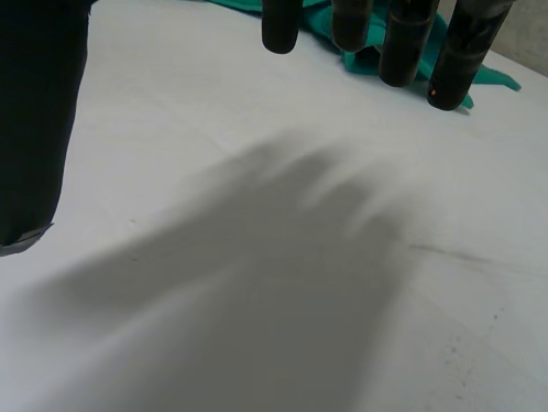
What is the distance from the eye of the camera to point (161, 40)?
0.288 m

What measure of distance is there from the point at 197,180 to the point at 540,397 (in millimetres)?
153

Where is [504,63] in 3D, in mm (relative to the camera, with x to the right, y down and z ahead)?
(300, -186, 566)

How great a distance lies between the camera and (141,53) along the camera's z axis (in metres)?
0.265

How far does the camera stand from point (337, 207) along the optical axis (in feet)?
0.661

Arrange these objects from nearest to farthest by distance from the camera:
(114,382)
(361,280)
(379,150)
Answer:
1. (114,382)
2. (361,280)
3. (379,150)

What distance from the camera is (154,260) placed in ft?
0.490

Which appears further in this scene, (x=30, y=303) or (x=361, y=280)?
(x=361, y=280)

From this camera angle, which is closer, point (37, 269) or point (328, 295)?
point (37, 269)

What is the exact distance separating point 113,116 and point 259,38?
17.8 centimetres

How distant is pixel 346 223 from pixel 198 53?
0.165 meters

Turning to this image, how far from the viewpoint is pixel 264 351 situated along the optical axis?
13.5 cm

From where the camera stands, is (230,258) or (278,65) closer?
(230,258)

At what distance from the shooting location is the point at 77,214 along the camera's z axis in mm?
155

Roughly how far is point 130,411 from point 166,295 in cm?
3.8

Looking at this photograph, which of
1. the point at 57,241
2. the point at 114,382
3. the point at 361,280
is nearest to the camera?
the point at 114,382

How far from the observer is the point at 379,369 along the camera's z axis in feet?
0.466

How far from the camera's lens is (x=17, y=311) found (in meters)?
0.122

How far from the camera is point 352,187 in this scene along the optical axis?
0.218m

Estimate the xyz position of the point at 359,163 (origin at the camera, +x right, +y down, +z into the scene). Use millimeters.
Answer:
(46, -23, 238)

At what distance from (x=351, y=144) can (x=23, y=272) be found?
0.180 m

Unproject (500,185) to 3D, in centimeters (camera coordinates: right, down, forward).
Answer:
(13.8, -1.2, 26.7)

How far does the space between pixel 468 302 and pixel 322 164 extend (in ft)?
0.311
